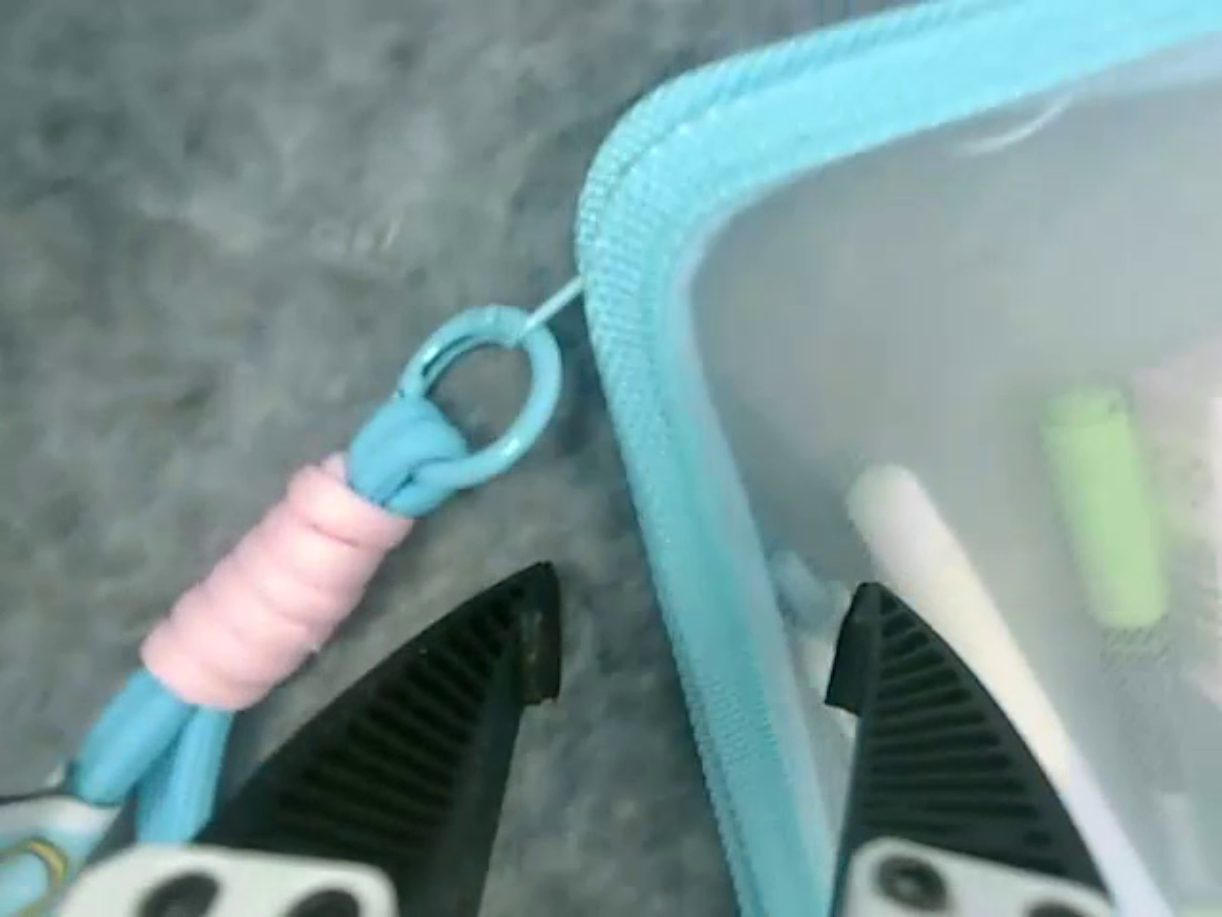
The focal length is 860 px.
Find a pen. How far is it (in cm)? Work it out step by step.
Position in the image: (1106, 505)
Edge pixels: (1065, 520), (1152, 499)
Apparent size = √((1152 - 1065)² + (520 - 499)²) = 89 px
True size ≈ 1.4 cm
Distance = focal length × true size / apparent size = 860 × 1.4 / 89 = 13.5 cm
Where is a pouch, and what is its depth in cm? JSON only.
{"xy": [659, 409], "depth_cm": 11.1}
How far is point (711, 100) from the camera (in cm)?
10.3
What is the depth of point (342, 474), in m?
0.103
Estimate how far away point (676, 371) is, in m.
0.110
